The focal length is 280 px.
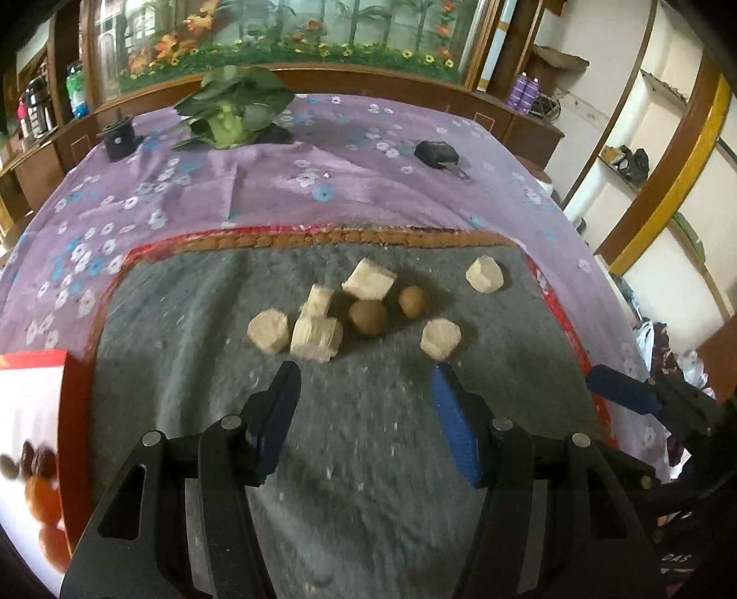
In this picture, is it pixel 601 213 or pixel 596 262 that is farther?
pixel 601 213

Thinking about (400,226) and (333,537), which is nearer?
(333,537)

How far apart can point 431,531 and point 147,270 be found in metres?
0.260

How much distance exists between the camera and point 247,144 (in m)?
0.292

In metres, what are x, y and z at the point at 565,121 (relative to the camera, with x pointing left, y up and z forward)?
(-1.108, 0.995, 1.038)

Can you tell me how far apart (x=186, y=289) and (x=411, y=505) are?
199 mm

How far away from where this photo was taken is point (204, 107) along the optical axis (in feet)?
0.784

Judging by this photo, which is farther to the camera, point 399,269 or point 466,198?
point 466,198

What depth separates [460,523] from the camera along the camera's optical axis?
0.117 m

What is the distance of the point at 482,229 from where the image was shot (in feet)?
0.901

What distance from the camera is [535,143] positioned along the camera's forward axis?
1148mm

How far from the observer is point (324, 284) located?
0.196 m

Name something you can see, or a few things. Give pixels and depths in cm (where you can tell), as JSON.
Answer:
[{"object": "purple floral cloth", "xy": [277, 194], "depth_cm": 25.1}, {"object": "red-edged white box", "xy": [32, 415]}, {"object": "grey mat", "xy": [350, 438], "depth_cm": 14.2}, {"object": "leafy green vegetable", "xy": [235, 106], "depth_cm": 25.3}]

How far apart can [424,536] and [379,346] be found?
121 millimetres

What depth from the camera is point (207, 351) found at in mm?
152

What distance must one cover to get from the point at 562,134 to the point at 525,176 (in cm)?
129.0

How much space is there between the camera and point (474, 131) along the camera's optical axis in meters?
0.477

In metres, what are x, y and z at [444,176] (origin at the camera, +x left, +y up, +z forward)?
(-0.102, 0.160, 0.332)
